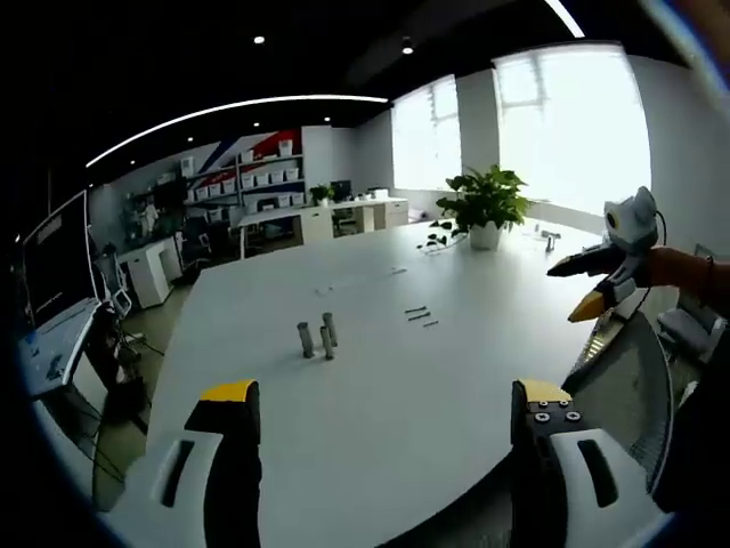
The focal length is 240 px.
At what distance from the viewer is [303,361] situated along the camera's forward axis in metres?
0.389

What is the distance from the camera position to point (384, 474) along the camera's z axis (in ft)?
0.657

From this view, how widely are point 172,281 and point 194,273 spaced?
450mm

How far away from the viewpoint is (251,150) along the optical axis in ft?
14.685

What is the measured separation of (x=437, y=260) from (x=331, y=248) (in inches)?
19.52

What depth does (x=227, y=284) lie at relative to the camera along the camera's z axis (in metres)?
0.741

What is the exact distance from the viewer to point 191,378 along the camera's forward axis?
1.042 ft

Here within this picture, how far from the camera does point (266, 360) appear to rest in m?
0.389

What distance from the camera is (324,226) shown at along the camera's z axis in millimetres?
3087

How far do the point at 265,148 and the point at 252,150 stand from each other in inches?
12.18

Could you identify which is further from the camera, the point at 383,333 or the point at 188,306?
the point at 188,306

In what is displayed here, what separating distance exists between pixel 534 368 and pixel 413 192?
4105 millimetres

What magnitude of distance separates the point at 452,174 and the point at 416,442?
11.563 ft

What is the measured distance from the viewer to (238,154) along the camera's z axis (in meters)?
4.316

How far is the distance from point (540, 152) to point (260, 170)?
5.266m

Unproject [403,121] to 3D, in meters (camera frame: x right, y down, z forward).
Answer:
(0.437, -2.876, 3.766)

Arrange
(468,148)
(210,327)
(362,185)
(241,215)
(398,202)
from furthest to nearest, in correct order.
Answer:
(362,185) > (241,215) > (398,202) > (468,148) > (210,327)

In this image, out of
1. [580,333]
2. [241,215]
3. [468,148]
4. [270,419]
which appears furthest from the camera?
[241,215]

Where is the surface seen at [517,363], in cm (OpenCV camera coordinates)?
(23.1, 14.4, 34.0)

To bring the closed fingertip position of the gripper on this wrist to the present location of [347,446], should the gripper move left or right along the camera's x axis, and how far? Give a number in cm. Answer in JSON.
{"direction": "left", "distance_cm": 4.2}

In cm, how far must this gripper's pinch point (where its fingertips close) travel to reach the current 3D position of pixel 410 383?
24.3

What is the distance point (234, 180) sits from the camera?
14.221ft

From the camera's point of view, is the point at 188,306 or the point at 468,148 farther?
the point at 468,148

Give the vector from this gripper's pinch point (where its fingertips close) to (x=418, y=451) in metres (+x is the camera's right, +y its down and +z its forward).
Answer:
(0.041, 0.144, 0.110)

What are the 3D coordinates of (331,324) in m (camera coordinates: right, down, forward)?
(-0.082, 0.080, 0.401)

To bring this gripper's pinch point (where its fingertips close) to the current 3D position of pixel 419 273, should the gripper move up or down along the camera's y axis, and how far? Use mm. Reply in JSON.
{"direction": "up", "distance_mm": 72}

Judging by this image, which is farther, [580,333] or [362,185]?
[362,185]
